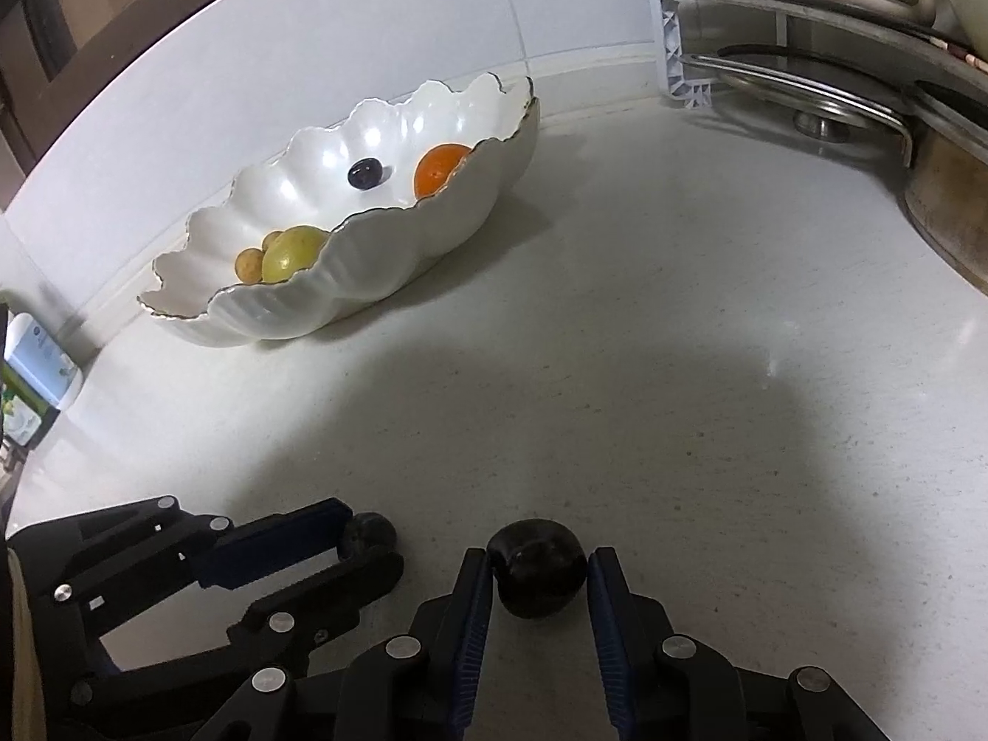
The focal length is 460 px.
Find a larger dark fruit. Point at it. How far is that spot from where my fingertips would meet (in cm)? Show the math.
Where the fingertips would meet: pixel (544, 563), depth ≈ 12.9 cm
Larger dark fruit: pixel (536, 578), depth ≈ 11.6 cm
Forward = object depth − fingertip depth = 11.6 − 12.9 = -1.3 cm
Right of the fingertips ≈ -0.2 cm
Down from the fingertips ≈ 0.0 cm
Straight-line distance = √(forward² + right² + down²) = √((-1.3)² + (-0.2)² + 0.0²) = 1.3 cm
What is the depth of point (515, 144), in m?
0.187
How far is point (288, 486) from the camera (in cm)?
17.7
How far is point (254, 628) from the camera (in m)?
0.095
